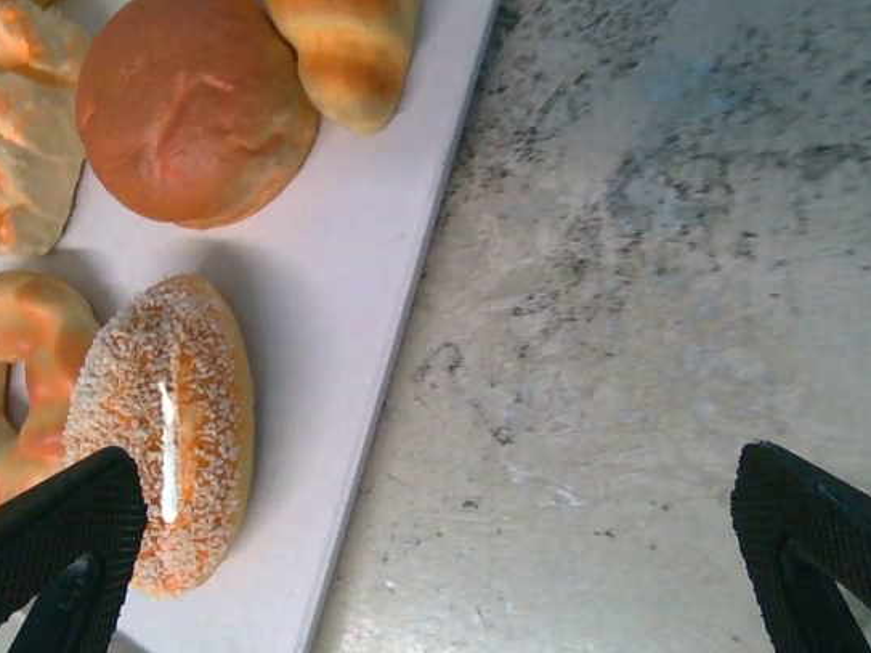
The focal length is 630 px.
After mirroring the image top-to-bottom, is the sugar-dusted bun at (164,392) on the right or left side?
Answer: Left.
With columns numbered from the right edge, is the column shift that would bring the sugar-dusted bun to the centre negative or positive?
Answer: Negative.
